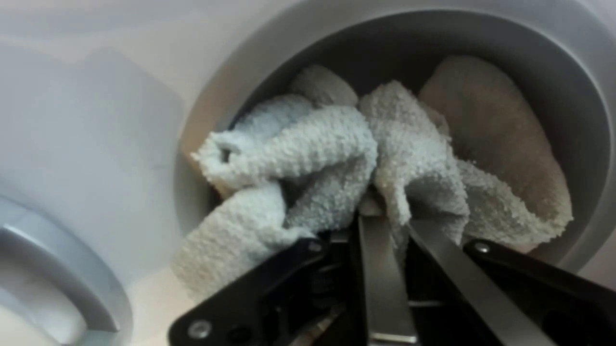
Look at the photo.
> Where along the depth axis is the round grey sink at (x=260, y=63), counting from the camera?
0.10 metres
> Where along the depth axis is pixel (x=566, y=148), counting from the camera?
0.12 metres
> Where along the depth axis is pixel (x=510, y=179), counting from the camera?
0.13 metres
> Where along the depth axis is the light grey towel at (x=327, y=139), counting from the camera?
0.11 metres
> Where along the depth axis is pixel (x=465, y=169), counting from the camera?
0.12 metres
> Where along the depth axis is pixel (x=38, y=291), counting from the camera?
0.13 metres
